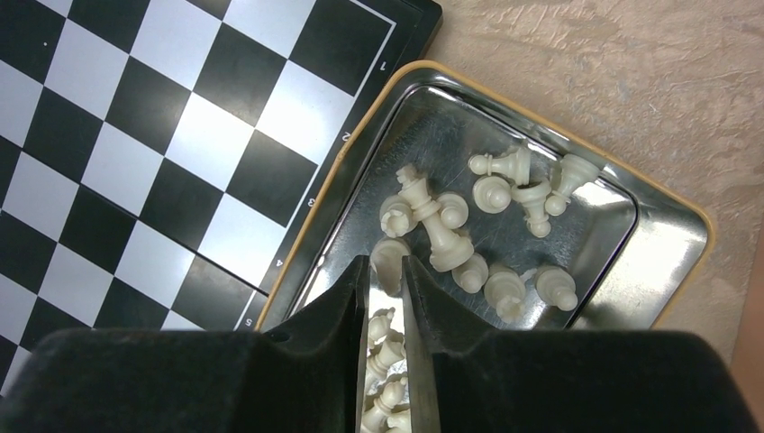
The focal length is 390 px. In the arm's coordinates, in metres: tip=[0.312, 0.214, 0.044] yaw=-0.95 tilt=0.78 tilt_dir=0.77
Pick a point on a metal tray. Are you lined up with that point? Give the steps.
Metal tray: pixel (630, 239)
Where the gripper would land if lowered straight down: (390, 255)
Gap right in the image ≈ 0.101 m
Gap up in the image ≈ 0.005 m
Image right, in the arm's axes = (cos(yaw), sin(yaw)) = (cos(-0.95), sin(-0.95)) = (0.582, -0.813)
Image up, in the arm's axes = (-sin(yaw), cos(yaw)) = (0.813, 0.582)
Move = gap right × image right + gap up × image up = 0.101 × (0.582, -0.813) + 0.005 × (0.813, 0.582) = (0.063, -0.079) m
New position = tip + move = (0.312, 0.214) + (0.063, -0.079) = (0.375, 0.135) m
Length of the move = √(0.063² + (-0.079)²) = 0.101 m
Lined up (within 0.02 m)? 0.101 ≥ 0.02, so no
